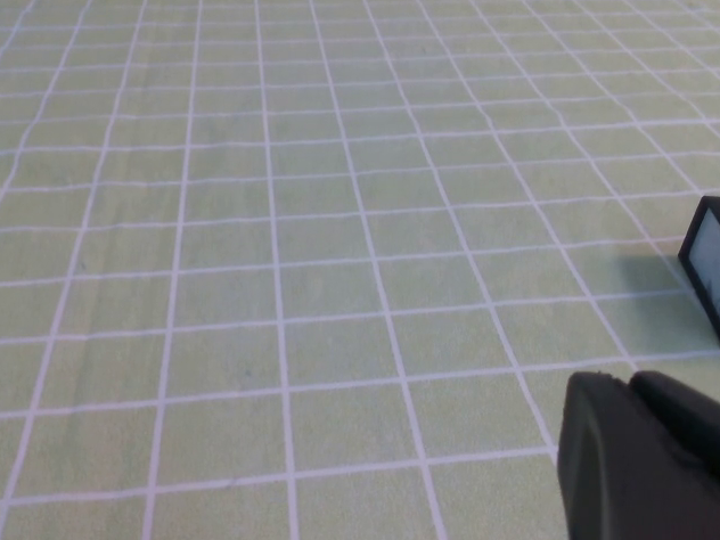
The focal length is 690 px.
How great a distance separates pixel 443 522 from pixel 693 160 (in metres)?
0.29

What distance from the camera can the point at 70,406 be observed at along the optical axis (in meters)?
0.27

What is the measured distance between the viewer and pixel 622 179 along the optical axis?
15.67 inches

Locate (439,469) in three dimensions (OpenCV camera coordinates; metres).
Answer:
(0.029, 0.072, 0.248)

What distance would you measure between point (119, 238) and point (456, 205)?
0.18m

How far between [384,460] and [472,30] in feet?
1.39

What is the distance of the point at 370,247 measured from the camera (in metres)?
0.35

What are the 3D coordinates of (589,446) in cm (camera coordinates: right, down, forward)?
(3.1, 2.4, 9.4)

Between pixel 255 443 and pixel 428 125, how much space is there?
0.26 meters

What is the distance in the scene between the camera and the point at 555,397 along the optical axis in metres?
0.27

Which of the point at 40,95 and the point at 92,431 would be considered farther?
the point at 40,95

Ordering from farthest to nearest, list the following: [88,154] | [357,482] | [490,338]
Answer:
[88,154] > [490,338] > [357,482]

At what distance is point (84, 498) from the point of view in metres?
0.24

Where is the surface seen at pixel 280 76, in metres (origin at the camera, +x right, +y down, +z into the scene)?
(-0.057, -0.139, 0.498)

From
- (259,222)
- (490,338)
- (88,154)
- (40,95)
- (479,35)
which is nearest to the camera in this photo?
(490,338)

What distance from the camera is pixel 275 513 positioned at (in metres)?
0.23

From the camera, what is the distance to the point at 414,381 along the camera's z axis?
28.0cm

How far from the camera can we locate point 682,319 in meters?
0.31

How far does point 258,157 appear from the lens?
16.23 inches

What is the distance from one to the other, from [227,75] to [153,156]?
0.12 meters

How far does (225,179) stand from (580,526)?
1.065 ft

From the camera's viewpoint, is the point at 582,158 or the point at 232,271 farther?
the point at 582,158
